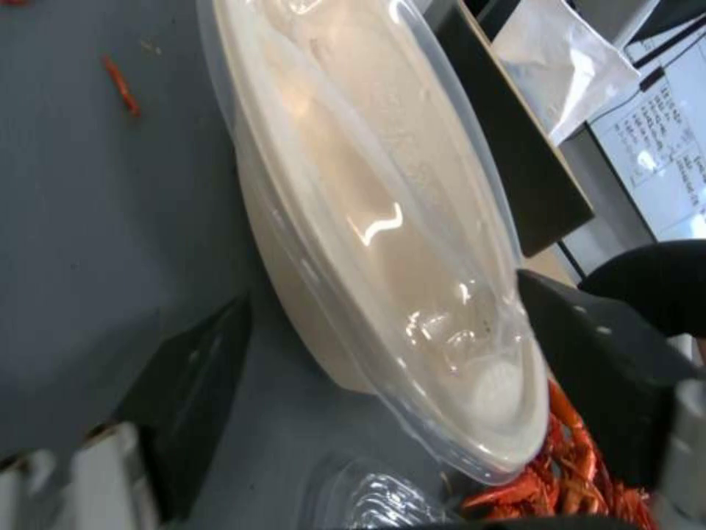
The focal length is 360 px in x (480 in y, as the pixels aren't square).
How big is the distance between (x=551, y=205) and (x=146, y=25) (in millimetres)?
374

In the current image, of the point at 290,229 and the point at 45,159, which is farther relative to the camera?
the point at 45,159

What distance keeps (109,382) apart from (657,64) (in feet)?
8.60

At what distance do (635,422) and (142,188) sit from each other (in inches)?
6.34

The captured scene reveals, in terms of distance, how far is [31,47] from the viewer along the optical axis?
0.423 ft

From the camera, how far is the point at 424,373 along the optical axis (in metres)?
0.10

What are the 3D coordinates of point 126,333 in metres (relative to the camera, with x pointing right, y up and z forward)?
(-0.072, -0.016, 0.113)

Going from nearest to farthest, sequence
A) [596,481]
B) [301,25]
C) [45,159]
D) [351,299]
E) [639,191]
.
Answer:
[351,299], [45,159], [301,25], [596,481], [639,191]

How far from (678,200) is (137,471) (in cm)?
301.7

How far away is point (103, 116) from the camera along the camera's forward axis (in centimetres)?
13.6

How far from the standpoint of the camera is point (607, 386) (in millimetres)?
85

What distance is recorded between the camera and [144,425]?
73mm

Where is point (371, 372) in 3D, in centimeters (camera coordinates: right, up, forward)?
(0.5, -2.1, 9.6)

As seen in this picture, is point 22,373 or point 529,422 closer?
point 22,373

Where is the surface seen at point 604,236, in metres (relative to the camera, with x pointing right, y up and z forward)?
(1.853, 0.171, 2.604)

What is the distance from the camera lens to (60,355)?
0.329 feet

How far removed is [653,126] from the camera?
6.735 ft

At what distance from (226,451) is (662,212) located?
2.99m

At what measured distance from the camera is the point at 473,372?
123 mm

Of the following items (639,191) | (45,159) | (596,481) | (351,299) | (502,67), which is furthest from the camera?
(639,191)

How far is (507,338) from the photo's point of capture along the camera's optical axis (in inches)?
5.61

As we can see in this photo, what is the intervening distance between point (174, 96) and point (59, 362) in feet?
0.33

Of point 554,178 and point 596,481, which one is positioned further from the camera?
point 554,178
